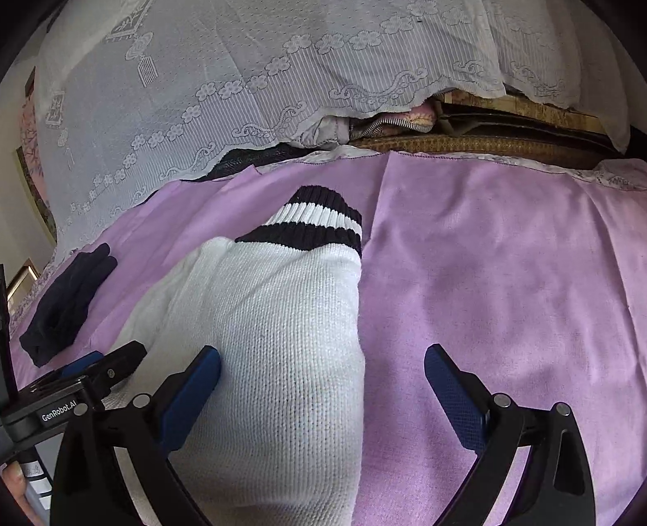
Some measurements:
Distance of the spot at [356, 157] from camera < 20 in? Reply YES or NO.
YES

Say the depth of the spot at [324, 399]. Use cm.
8.7 cm

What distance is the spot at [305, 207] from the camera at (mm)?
197 mm

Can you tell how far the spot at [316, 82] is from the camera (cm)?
37.1 cm

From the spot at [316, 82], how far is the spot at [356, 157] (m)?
0.194 m

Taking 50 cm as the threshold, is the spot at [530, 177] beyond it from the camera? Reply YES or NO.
NO

